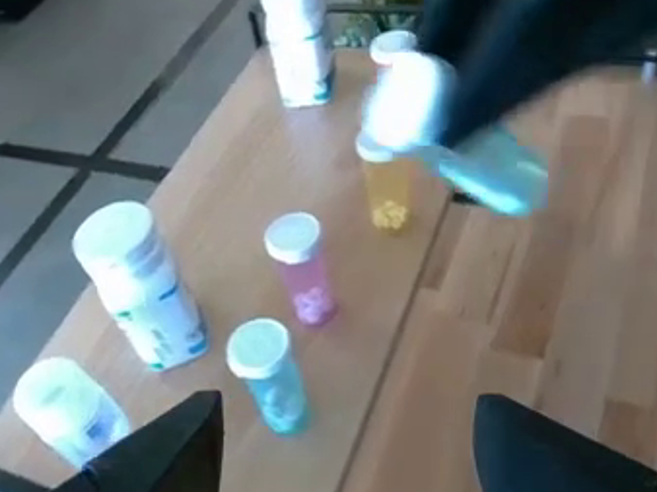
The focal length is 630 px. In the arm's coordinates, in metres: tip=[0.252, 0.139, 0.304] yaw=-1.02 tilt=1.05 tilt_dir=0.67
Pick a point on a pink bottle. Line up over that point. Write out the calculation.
Pink bottle: pixel (292, 234)
Where the gripper would land: below the picture
Error right in the picture ~ -0.039 m
Error up in the picture ~ 0.166 m
Picture right, in the arm's axes = (cos(yaw), sin(yaw)) = (cos(-1.02), sin(-1.02)) = (0.523, -0.852)
Picture up, in the arm's axes = (-sin(yaw), cos(yaw)) = (0.852, 0.523)
Move = error right * picture right + error up * picture up = -0.039 * (0.523, -0.852) + 0.166 * (0.852, 0.523) = (0.121, 0.120) m
New position = tip + move = (0.252, 0.139) + (0.121, 0.120) = (0.373, 0.259) m
Length of the move = sqrt(0.121**2 + 0.120**2) = 0.170 m
Lined up before moving (within 0.02 m)? 0.170 >= 0.02, so no
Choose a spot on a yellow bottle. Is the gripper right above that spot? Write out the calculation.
Yellow bottle: pixel (387, 172)
Where the gripper would land: below the picture
Error right in the picture ~ 0.010 m
Error up in the picture ~ 0.218 m
Picture right, in the arm's axes = (cos(yaw), sin(yaw)) = (cos(-1.02), sin(-1.02)) = (0.523, -0.852)
Picture up, in the arm's axes = (-sin(yaw), cos(yaw)) = (0.852, 0.523)
Move = error right * picture right + error up * picture up = 0.010 * (0.523, -0.852) + 0.218 * (0.852, 0.523) = (0.191, 0.105) m
New position = tip + move = (0.252, 0.139) + (0.191, 0.105) = (0.443, 0.244) m
Length of the move = sqrt(0.191**2 + 0.105**2) = 0.218 m
Lined up (within 0.02 m)? 0.218 >= 0.02, so no
